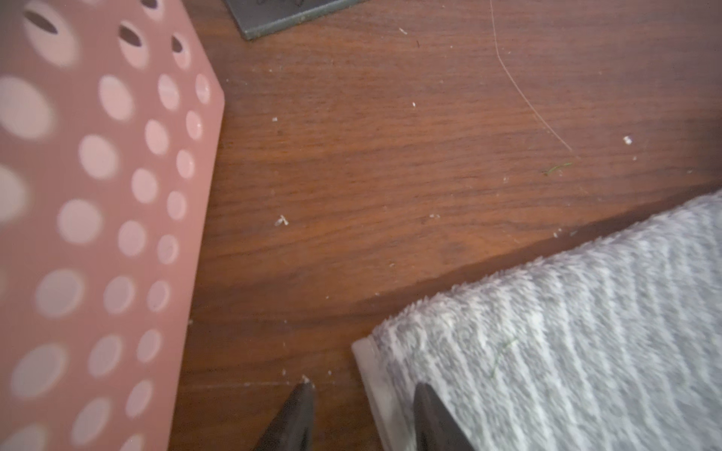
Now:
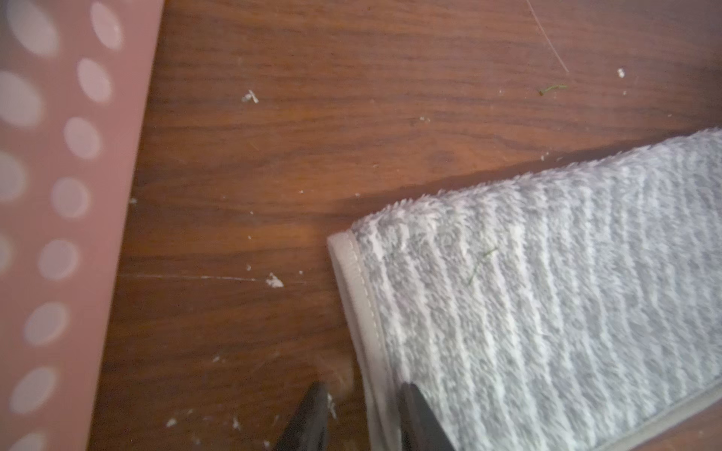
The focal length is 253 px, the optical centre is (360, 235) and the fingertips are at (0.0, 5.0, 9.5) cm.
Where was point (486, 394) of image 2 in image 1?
out of view
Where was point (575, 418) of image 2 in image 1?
out of view
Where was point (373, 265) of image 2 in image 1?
[395, 370]
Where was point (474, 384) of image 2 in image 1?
out of view
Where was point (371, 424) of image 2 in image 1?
out of view
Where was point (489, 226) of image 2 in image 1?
[505, 317]
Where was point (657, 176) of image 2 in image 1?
[683, 243]
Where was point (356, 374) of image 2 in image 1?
out of view
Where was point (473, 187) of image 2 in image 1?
[485, 280]
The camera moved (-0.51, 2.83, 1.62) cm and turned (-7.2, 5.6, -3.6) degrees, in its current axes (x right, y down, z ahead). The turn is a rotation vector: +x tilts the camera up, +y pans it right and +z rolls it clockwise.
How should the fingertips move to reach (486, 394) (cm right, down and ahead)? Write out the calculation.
In image 1: out of view, so can't triangulate
Estimated depth ≈ 10.2 cm
Right of the camera ≈ 5.1 cm
Down from the camera ≈ 6.0 cm
Offset = (right, down, depth) - fingertips = (5.1, 6.0, 10.2) - (0.0, 5.0, 9.5) = (5.1, 1.0, 0.7) cm
Would closing now pinch that exact spot? no
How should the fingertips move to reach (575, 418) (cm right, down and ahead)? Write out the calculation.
In image 1: out of view, so can't triangulate
Estimated depth ≈ 10.9 cm
Right of the camera ≈ 9.3 cm
Down from the camera ≈ 7.4 cm
Offset = (right, down, depth) - fingertips = (9.3, 7.4, 10.9) - (0.0, 5.0, 9.5) = (9.3, 2.4, 1.4) cm
Would closing now pinch that exact spot? no
